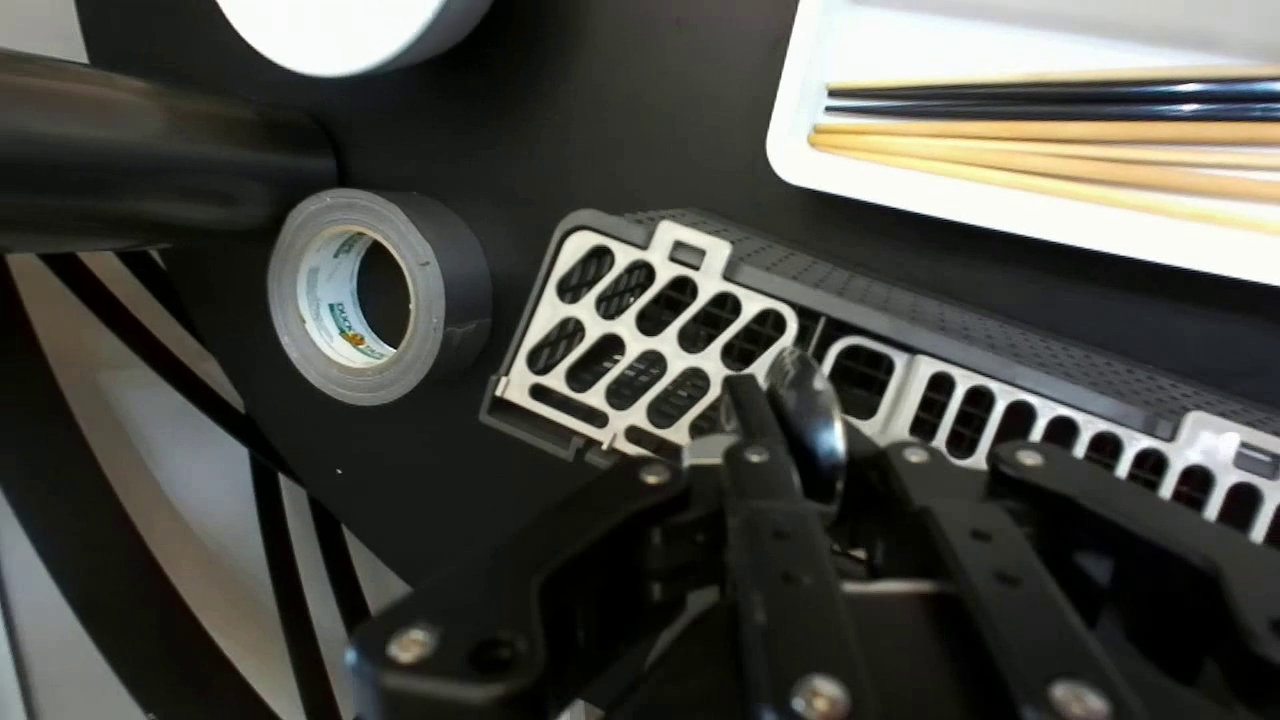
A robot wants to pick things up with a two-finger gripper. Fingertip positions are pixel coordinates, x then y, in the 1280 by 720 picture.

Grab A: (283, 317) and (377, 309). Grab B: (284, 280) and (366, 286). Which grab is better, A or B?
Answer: A

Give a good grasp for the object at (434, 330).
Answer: [[389, 405], [394, 341]]

